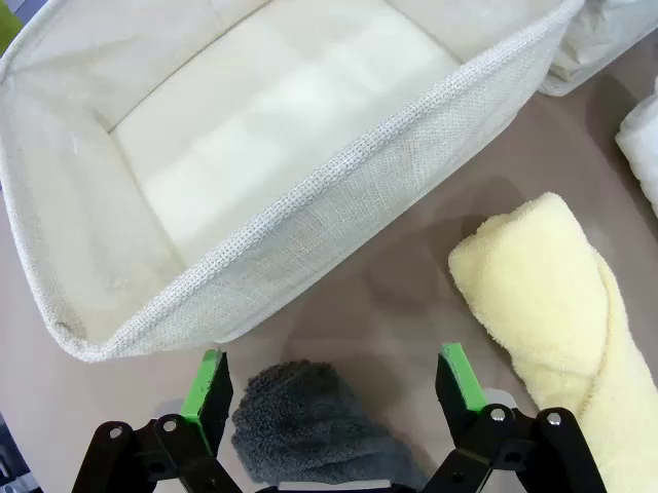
Query: How far is the surface at [429, 14] from the surface at [627, 310]? Give it in m.
Result: 0.266
Query: Is the surface at [535, 30] less than 0.2 m away from where the picture was taken?
Result: Yes.
Query: Checking: how far is the surface at [195, 459] from my camera right now? Give it in m.
Result: 0.078
